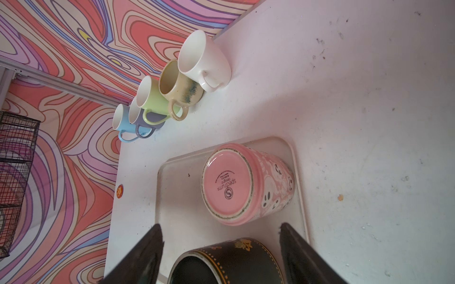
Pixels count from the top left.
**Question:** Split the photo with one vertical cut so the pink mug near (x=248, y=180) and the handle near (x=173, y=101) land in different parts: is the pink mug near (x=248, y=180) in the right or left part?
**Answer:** Right.

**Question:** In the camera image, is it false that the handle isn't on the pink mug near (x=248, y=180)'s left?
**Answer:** Yes.

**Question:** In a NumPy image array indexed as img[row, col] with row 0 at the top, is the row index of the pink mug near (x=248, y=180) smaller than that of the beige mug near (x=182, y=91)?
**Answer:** No.

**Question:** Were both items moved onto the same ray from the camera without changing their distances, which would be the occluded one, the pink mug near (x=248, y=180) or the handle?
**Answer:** The handle.

